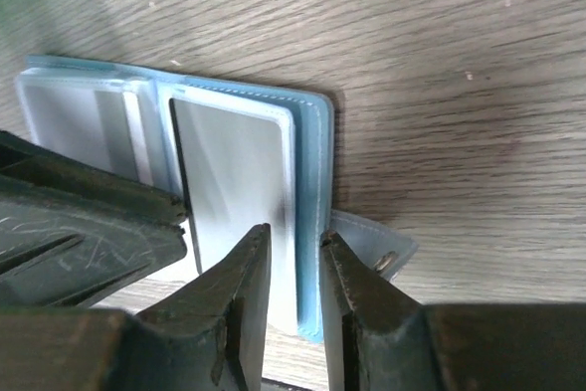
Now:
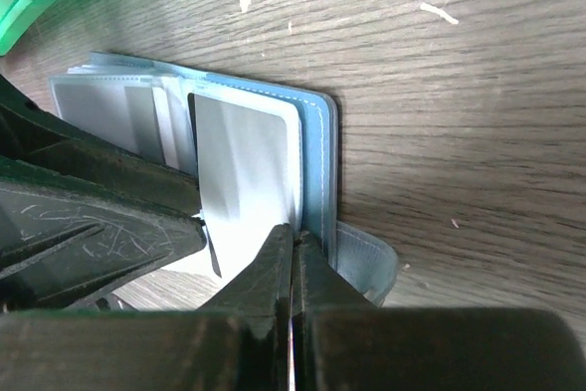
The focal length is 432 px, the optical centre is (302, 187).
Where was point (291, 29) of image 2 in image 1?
[153, 6]
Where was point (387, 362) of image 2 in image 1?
on the gripper
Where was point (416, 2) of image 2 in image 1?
out of view
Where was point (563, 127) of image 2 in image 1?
[348, 39]
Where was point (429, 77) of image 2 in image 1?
[259, 23]
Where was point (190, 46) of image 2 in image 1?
[71, 39]
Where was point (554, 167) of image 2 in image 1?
[350, 70]
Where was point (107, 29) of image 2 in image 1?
out of view
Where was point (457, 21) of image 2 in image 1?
out of view
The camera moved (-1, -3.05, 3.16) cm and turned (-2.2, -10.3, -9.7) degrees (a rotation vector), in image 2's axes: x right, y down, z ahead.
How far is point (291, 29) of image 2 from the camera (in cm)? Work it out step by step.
Match in image 1: (153, 6)
Lens distortion: small
With the camera's turn undone = (153, 6) rotated by (2.2, 10.3, 9.7) degrees = (266, -22)
Shift in y = -22 − 29 = -51 px
Pixels from centre = -22 − 187 = -209 px
Depth = (focal length × move down − pixels from centre × move ahead) ÷ shift = (432 × (-3.05) − (-209) × 3.16) ÷ (-51) = (-1317.6 − (-660.44)) ÷ (-51) = -657.16 ÷ (-51) = 12.9 cm
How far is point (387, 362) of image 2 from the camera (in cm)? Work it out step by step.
Match in image 1: it moves with the camera, so can't triangulate
Depth ≈ 3.1 cm
